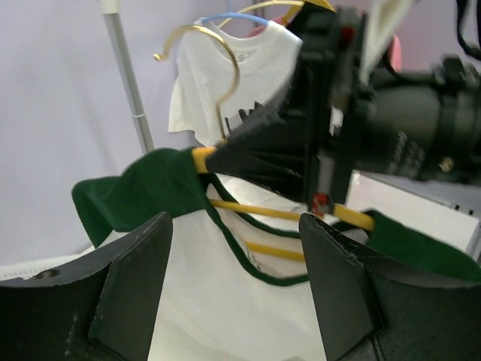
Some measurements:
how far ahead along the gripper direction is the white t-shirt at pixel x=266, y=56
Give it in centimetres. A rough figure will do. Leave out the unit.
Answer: 42
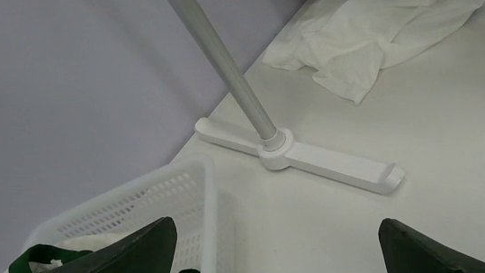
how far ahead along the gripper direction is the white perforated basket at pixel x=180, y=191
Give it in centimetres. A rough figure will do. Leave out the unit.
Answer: 21
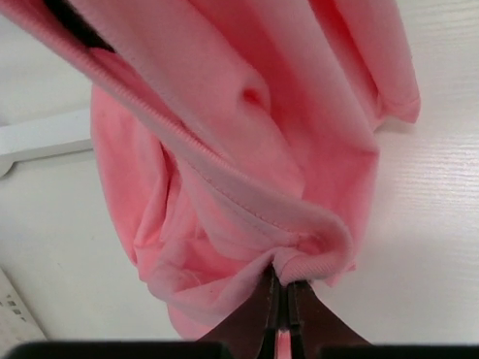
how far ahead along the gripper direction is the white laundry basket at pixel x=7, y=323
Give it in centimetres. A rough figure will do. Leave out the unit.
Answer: 7
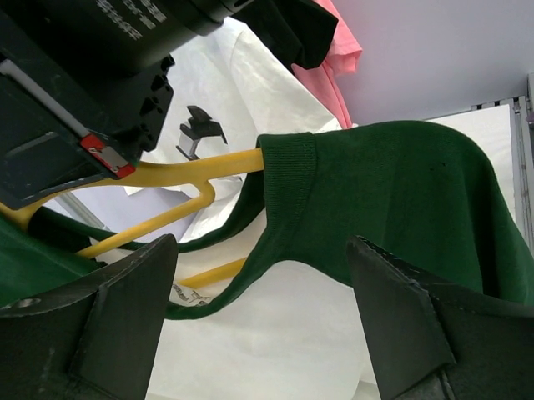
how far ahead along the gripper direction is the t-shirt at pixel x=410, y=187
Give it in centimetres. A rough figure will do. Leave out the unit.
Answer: 4
